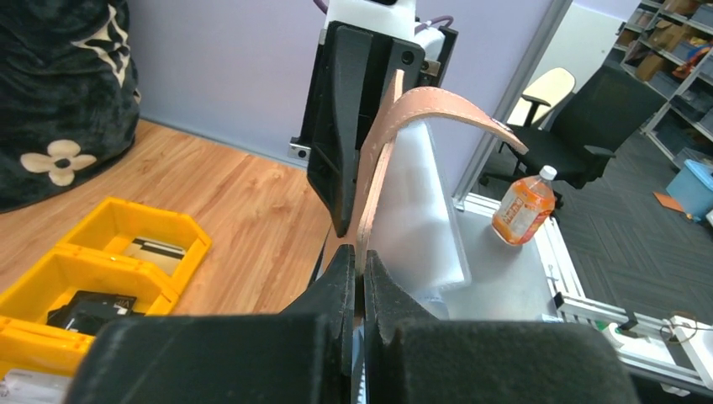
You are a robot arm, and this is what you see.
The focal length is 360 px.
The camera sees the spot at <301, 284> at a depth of 66.2 cm.
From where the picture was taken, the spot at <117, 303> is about 53.7 cm away.
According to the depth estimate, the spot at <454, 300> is 71.8 cm from the camera.
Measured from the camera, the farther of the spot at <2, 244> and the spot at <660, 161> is the spot at <660, 161>.
